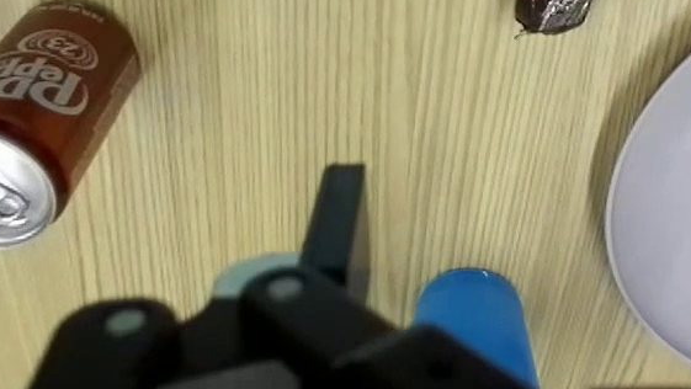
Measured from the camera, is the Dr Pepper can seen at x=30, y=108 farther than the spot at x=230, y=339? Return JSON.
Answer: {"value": true}
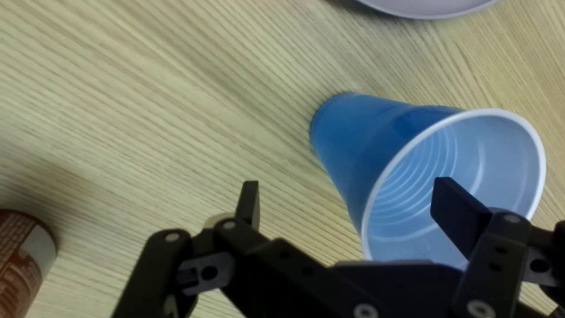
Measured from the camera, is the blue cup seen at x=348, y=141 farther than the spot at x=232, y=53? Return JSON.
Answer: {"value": false}
